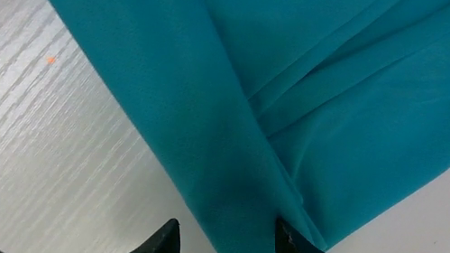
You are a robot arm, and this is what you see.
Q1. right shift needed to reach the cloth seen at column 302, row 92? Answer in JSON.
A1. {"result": true}

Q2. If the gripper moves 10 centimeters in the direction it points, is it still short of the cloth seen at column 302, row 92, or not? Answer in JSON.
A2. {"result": false}

